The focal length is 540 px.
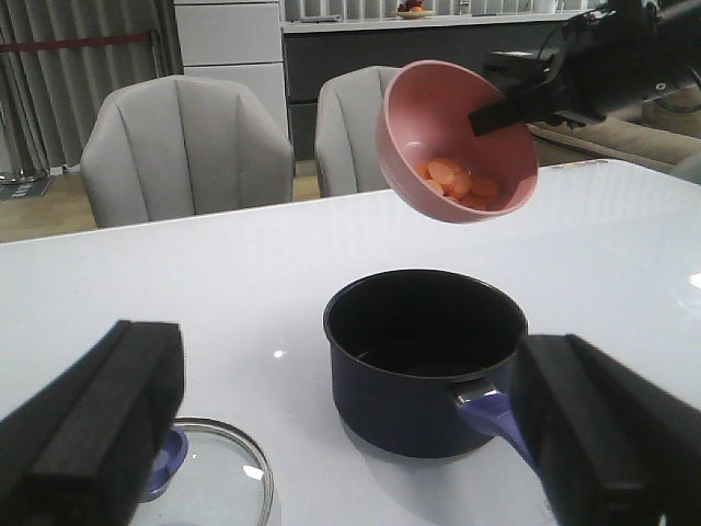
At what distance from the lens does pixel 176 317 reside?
2.056ft

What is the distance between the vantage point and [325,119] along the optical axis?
1.341m

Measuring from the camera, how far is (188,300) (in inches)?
25.98

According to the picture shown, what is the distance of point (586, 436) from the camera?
7.8 cm

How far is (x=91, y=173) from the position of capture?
1.180 metres

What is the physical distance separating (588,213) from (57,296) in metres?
0.789

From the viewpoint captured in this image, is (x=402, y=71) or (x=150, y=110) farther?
(x=150, y=110)

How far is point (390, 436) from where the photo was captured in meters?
0.418

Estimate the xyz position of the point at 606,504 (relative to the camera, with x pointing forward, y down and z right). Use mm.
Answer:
(71, 35, 33)

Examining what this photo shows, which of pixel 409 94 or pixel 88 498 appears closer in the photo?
pixel 88 498

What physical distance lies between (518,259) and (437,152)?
1.145 ft

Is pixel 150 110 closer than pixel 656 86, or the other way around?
pixel 656 86

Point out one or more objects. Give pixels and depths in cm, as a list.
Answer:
- lid [218, 482]: 40.9 cm

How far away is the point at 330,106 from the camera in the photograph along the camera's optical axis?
136.0 centimetres

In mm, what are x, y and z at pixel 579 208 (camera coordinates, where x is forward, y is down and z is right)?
(900, -50, 381)

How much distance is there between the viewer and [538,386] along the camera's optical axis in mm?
92

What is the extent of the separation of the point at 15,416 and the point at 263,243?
0.738 m

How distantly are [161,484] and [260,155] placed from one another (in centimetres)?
102.9
